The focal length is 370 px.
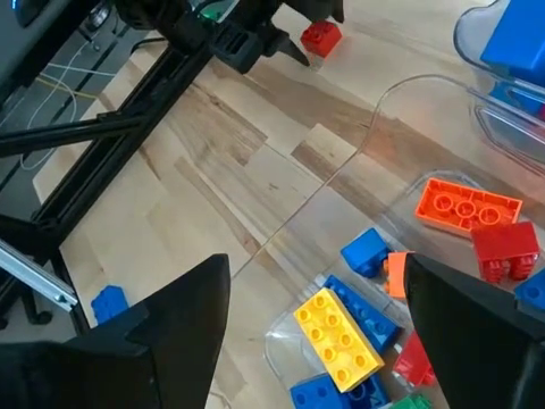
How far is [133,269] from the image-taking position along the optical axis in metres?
0.46

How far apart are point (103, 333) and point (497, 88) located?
0.982 ft

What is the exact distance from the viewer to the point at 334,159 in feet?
1.19

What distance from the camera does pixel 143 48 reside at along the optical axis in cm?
62.1

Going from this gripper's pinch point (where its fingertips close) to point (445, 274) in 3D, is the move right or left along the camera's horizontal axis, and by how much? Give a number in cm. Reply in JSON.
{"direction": "right", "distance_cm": 2.7}

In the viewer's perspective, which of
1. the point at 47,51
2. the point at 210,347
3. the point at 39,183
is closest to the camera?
the point at 210,347

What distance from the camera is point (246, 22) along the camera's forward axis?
0.34 m

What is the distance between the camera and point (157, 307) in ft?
0.24

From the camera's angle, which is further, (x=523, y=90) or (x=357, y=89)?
(x=357, y=89)

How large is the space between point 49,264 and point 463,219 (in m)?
0.55

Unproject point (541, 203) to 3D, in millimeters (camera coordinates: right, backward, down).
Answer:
(197, -261, 0)

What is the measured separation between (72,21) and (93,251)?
532 mm

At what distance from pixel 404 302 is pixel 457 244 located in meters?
0.06

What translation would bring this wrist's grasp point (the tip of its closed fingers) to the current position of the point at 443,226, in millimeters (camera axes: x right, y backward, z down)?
(112, -160, -3)

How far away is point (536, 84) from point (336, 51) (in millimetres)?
219

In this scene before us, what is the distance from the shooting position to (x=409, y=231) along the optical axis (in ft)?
0.99

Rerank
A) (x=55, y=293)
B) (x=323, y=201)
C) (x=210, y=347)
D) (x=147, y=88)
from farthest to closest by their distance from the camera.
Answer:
1. (x=147, y=88)
2. (x=55, y=293)
3. (x=323, y=201)
4. (x=210, y=347)

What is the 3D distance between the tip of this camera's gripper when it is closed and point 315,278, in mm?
229

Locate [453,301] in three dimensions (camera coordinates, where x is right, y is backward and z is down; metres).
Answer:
(0.039, -0.078, 0.021)

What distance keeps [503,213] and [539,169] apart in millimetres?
56

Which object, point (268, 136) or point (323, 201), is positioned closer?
point (323, 201)

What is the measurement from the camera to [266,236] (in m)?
0.37

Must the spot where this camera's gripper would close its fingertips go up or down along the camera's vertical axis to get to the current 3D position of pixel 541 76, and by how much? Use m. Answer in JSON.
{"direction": "up", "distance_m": 0.102}

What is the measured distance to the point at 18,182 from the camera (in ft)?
8.67

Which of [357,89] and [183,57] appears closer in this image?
[357,89]

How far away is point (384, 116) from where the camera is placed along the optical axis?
0.35 m

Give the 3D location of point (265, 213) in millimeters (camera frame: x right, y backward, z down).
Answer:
(-7, -384, 9)
